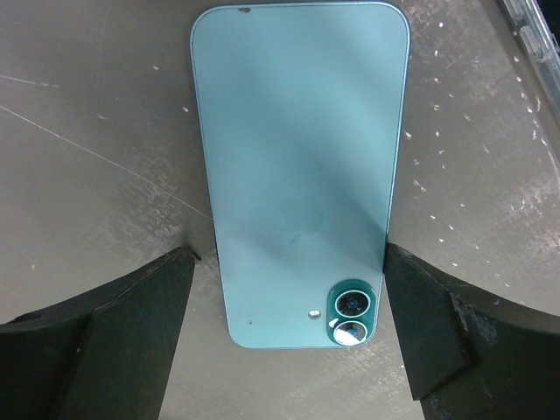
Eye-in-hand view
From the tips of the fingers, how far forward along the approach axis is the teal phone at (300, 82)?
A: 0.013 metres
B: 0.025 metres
B
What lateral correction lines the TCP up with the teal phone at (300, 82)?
right by 0.004 metres
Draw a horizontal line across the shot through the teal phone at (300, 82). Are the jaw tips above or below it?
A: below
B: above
A
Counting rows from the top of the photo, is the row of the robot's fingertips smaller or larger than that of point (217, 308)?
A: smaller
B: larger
A
